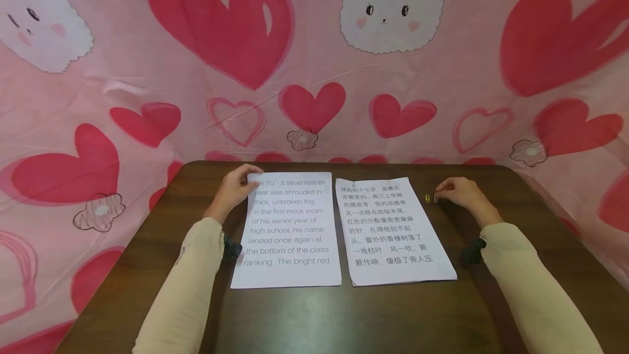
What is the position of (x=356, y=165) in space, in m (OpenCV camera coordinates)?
(0.125, -0.035, 0.701)

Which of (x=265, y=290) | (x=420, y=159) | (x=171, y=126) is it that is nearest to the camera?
(x=265, y=290)

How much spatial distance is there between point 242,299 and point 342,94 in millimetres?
520

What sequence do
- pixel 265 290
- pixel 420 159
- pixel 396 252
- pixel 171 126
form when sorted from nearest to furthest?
pixel 265 290, pixel 396 252, pixel 171 126, pixel 420 159

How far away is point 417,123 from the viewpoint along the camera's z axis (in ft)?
1.90

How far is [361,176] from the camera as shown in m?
0.66

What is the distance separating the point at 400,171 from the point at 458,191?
0.19 m

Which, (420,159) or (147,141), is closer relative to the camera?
(147,141)

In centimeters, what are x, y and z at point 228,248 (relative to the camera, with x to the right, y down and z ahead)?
(-16.2, 15.0, 42.6)

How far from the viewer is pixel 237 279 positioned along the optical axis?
1.455ft

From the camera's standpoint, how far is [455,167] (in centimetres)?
70.7

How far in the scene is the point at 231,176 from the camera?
0.49m

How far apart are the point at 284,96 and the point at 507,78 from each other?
0.48 metres

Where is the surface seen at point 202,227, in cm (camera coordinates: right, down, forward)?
(-19.2, 9.9, 38.9)

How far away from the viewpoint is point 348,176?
0.66 meters

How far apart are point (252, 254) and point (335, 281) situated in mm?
181

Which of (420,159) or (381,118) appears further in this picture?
(420,159)

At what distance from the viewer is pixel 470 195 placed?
1.572 ft

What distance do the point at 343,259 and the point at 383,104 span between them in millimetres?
408

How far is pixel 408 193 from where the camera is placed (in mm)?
606

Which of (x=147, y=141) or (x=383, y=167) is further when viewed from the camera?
(x=383, y=167)

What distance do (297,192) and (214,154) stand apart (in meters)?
0.31

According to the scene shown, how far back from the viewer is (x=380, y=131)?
0.61 metres
